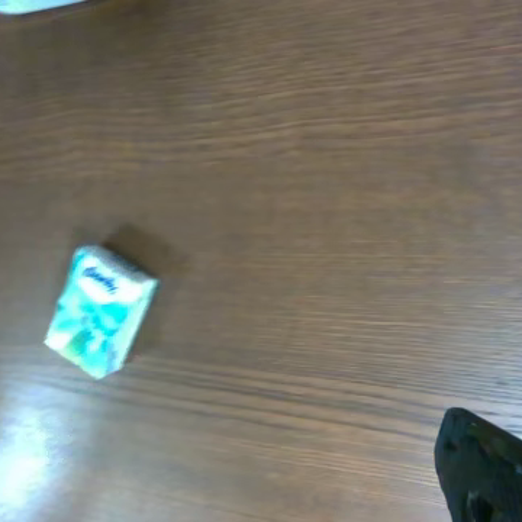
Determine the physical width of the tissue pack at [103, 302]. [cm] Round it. 6 centimetres
